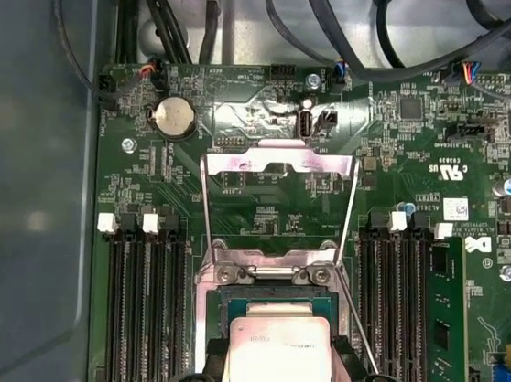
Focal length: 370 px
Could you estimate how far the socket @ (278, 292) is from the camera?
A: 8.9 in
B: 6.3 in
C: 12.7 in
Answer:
B
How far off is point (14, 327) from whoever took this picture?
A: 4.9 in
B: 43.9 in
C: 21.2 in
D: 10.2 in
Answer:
A
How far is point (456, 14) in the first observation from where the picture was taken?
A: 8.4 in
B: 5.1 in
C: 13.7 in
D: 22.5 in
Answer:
A
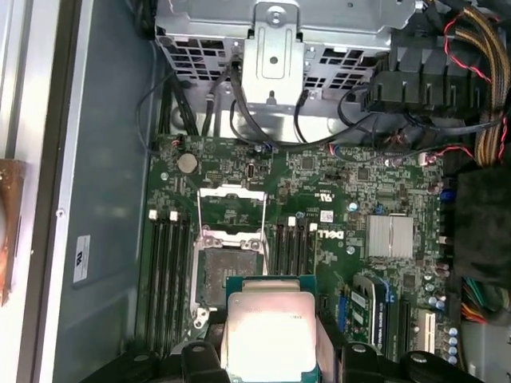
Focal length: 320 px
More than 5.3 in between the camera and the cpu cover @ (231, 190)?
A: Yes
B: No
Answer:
A
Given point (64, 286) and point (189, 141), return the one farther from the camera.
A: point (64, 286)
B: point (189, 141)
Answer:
B
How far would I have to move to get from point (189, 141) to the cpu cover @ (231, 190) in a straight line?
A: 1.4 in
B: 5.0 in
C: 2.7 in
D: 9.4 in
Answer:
C
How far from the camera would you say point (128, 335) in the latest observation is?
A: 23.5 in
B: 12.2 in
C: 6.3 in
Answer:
B
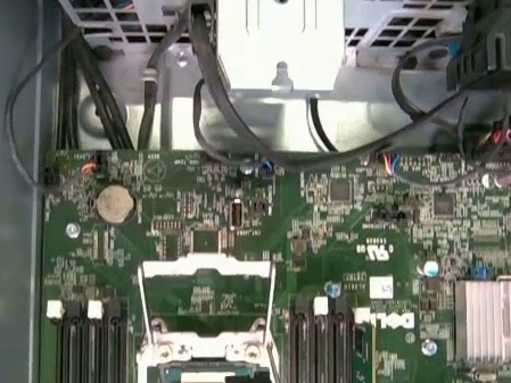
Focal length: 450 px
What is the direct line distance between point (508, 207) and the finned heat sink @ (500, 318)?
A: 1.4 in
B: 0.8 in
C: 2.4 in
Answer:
C
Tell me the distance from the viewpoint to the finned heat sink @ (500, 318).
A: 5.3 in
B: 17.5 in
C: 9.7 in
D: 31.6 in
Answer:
C
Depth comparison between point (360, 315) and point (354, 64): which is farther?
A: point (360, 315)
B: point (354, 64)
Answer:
B
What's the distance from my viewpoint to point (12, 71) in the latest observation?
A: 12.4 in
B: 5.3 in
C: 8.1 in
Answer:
C
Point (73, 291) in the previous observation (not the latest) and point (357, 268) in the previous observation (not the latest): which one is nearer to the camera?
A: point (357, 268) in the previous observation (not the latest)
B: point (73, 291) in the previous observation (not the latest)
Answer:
B
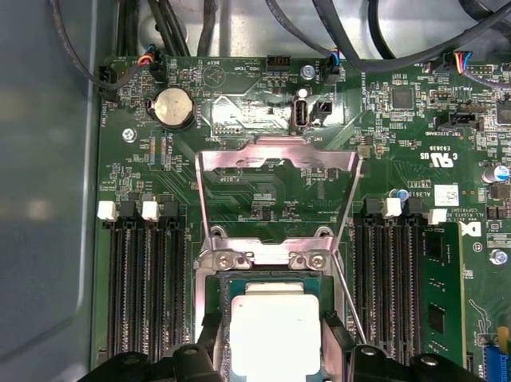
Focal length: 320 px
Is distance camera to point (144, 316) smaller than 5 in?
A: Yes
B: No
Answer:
B
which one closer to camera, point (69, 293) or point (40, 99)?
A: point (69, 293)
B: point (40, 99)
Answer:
B
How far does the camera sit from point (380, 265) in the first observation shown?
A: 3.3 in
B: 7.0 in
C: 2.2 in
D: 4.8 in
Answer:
B
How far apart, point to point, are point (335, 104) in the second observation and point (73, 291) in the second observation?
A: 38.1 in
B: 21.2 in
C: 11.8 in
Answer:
C
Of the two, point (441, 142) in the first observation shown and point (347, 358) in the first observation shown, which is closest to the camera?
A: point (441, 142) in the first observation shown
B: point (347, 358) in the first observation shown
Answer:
B
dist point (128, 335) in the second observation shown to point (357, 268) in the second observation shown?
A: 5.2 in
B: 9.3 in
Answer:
B
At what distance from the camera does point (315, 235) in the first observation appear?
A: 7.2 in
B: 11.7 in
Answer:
A
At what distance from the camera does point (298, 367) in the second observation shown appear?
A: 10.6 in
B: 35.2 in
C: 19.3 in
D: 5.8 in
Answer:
D
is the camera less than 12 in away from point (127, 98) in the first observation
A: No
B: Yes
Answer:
B
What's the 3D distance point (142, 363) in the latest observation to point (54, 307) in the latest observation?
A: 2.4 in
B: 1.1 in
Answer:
A
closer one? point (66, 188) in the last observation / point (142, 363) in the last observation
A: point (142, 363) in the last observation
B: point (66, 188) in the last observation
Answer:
A
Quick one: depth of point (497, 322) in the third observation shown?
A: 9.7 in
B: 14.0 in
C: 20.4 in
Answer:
A
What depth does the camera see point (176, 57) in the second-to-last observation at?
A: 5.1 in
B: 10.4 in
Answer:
B
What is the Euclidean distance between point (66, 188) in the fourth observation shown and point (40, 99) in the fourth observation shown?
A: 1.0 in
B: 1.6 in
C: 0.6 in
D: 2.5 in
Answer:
B
